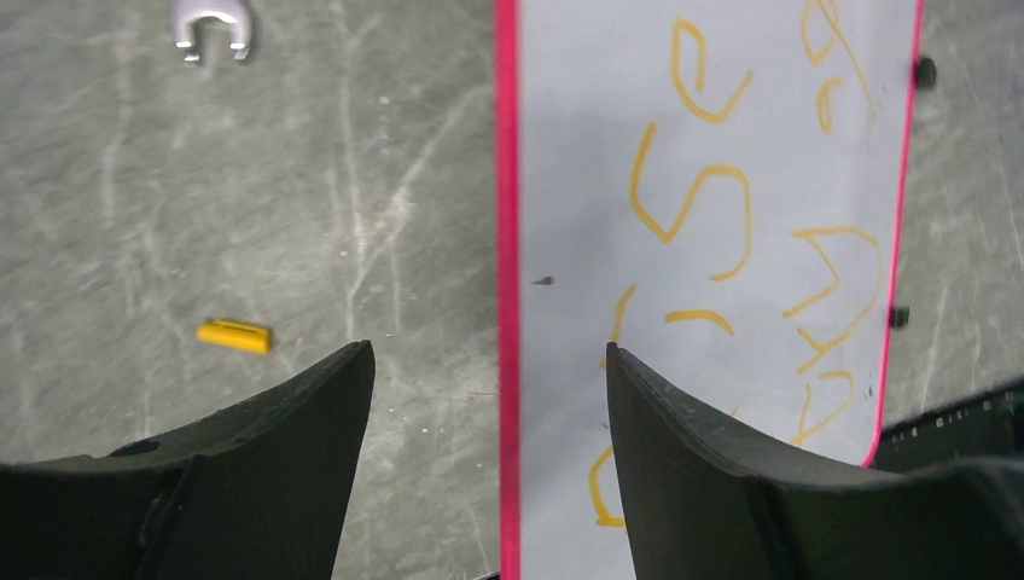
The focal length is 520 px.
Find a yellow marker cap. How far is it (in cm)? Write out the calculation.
Location: (225, 332)
Opposite edges: (199, 327), (271, 342)
Apparent span = sqrt((271 - 199)^2 + (342 - 327)^2) = 74 px
Physical span ≈ 4.5 cm
Distance = focal length * physical span / apparent span = 520 * 4.5 / 74 = 31.6 cm
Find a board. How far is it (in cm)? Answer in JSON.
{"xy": [705, 115], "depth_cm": 20.2}
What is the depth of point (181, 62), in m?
0.30
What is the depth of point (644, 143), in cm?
18.4
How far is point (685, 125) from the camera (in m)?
0.20
